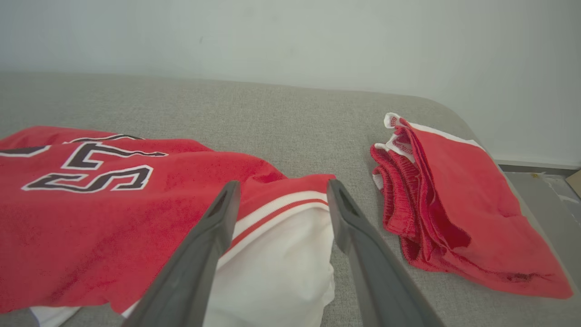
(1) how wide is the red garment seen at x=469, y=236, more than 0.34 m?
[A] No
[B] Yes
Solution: A
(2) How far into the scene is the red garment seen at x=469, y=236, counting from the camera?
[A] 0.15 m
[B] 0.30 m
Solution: A
